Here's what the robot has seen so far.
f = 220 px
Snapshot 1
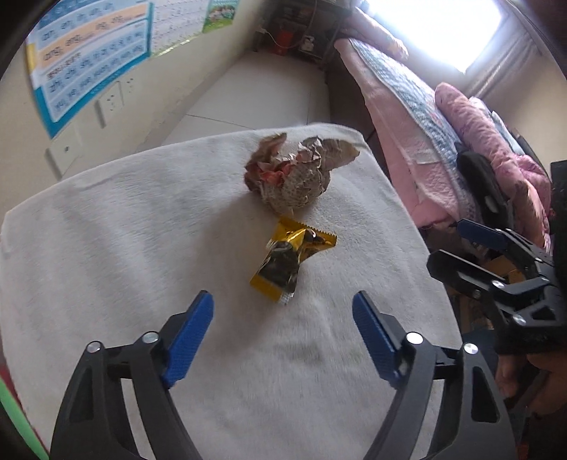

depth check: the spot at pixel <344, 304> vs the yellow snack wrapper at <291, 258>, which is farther The spot at pixel <344, 304> lies farther out.
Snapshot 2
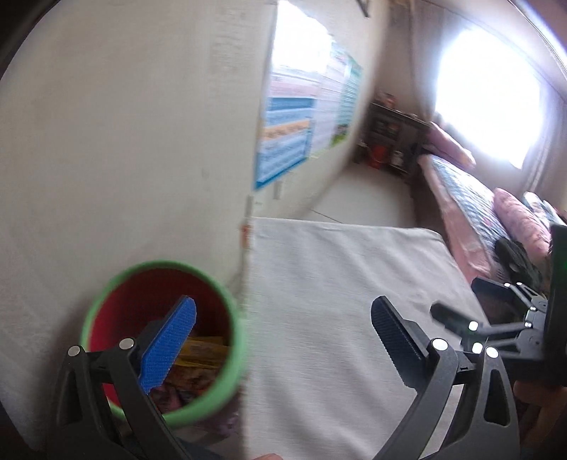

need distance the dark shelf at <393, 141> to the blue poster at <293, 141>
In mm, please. 1883 millimeters
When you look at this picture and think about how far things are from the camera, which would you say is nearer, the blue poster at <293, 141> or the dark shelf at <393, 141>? The closer one is the blue poster.
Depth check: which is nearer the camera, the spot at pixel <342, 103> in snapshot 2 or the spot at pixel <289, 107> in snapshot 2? It looks like the spot at pixel <289, 107> in snapshot 2 is nearer.
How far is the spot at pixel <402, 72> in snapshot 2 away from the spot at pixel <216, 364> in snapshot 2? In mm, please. Around 2869 millimeters, point to point.
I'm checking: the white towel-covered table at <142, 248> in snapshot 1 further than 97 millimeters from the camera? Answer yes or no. Yes
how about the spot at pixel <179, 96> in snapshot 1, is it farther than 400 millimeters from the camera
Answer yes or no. Yes
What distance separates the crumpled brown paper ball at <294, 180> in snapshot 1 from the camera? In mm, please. It's 158 millimeters away.
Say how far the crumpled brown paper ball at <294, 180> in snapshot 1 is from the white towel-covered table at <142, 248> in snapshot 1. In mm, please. Roughly 133 millimeters in a straight line.
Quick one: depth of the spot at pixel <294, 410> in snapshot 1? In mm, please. Depth: 133 millimeters.
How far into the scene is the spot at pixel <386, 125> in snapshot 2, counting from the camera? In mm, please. Close to 2026 millimeters.
